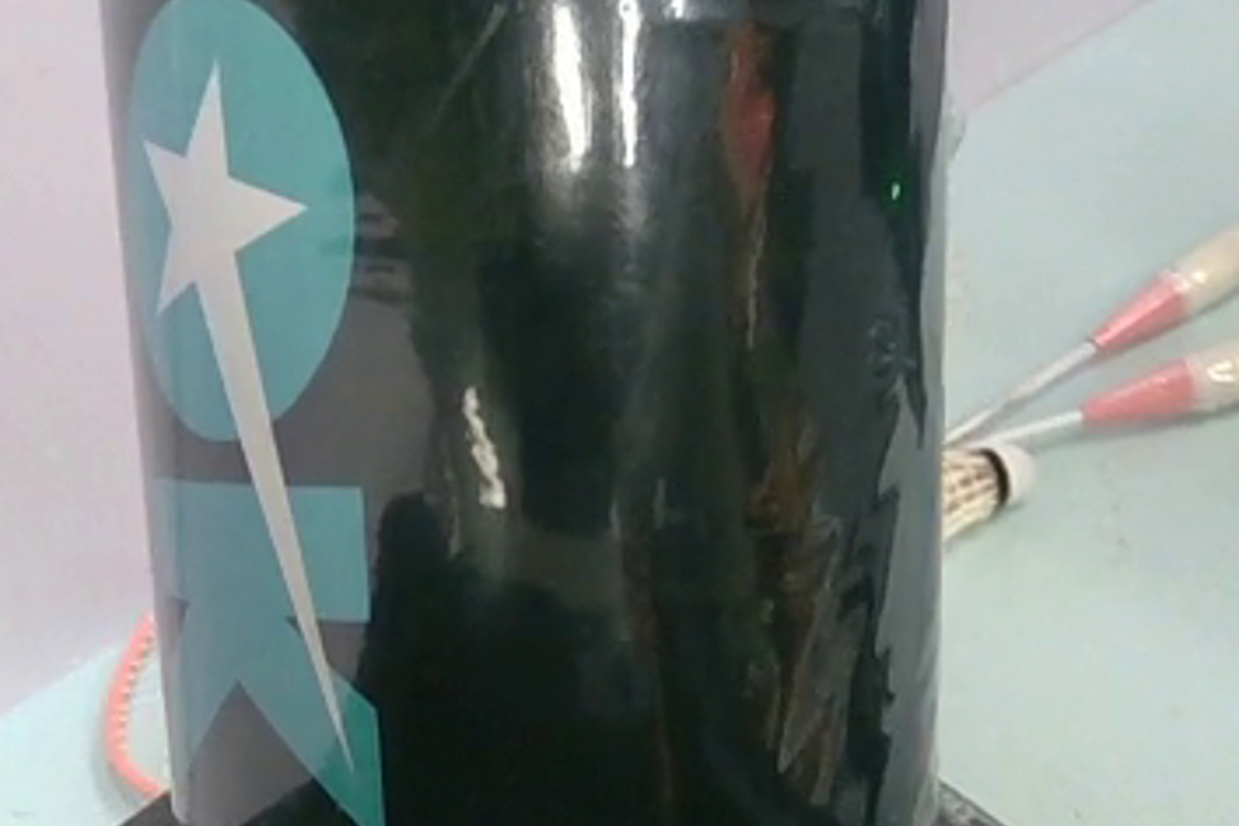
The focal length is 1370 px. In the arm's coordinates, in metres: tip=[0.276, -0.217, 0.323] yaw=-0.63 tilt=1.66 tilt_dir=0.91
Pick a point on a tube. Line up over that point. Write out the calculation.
Tube: pixel (544, 432)
Spot straight below the gripper: (572, 782)
Error right in the image ≈ 0.019 m (measured parallel to the ground, though from here the point appears left of the landing spot)
Error up in the image ≈ -0.022 m (measured parallel to the ground, though from here the point appears above the landing spot)
Image right, in the arm's axes = (cos(yaw), sin(yaw)) = (cos(-0.63), sin(-0.63)) = (0.808, -0.589)
Image up, in the arm's axes = (-sin(yaw), cos(yaw)) = (0.589, 0.808)
Move = error right * image right + error up * image up = 0.019 * (0.808, -0.589) + (-0.022) * (0.589, 0.808) = (0.002, -0.029) m
Target = tip + move = (0.276, -0.217) + (0.002, -0.029) = (0.278, -0.246) m
Length of the move = sqrt(0.002^2 + (-0.029)^2) = 0.029 m
Lined up before the move (within 0.02 m)? 0.029 >= 0.02, so no
